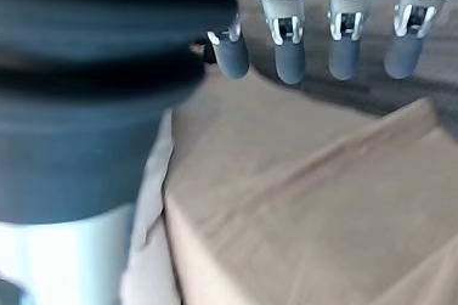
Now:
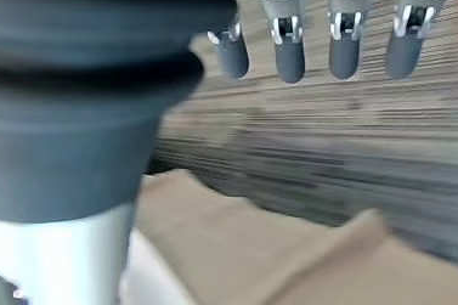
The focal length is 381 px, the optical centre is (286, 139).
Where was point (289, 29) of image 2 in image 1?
on the gripper
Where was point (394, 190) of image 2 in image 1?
[452, 96]
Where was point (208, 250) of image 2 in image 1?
[267, 127]
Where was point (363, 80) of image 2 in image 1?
out of view
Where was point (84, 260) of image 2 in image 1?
on the gripper
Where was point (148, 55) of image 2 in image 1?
on the gripper
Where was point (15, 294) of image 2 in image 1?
on the gripper
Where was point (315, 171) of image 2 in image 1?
[372, 74]
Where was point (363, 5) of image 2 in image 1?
on the gripper
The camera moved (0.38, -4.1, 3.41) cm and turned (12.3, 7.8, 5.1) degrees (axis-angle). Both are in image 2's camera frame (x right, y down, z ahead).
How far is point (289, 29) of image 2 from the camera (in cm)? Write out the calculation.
Same point in image 1: it moves with the camera, so can't triangulate
Estimated depth ~ 15.9 cm
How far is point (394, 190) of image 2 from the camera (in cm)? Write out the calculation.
Same point in image 1: (452, 96)
Lens distortion: small
With the camera's turn undone = (452, 96) rotated by (-12.3, -7.8, -5.1) degrees = (392, 167)
Disparity in y = 167 - 190 = -23 px
Pixels from centre = 167 - 139 = 28 px
Depth = (focal length * move down - pixels from centre * move ahead) / disparity = (381 * (-4.1) - 28 * 3.41) / (-23) = (-1562.1 - 95.48) / (-23) = -1657.58 / (-23) = 72.1 cm
